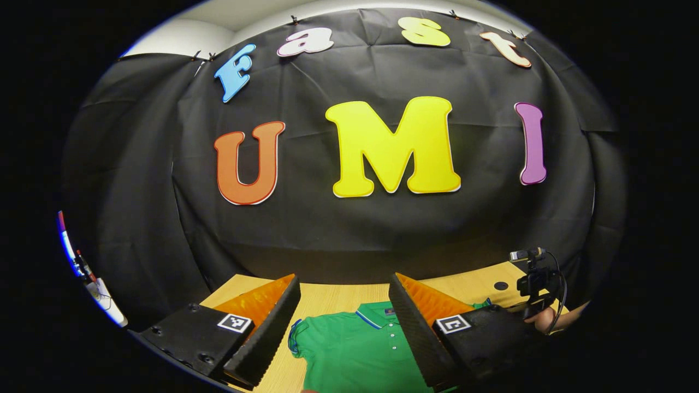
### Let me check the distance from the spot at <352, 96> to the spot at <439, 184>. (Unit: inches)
13.3

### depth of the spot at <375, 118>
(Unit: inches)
15.0

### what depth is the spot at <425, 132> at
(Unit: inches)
14.6

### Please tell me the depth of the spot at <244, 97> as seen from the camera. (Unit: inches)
15.8

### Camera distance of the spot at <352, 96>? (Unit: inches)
15.0

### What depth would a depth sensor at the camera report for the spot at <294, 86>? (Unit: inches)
15.4

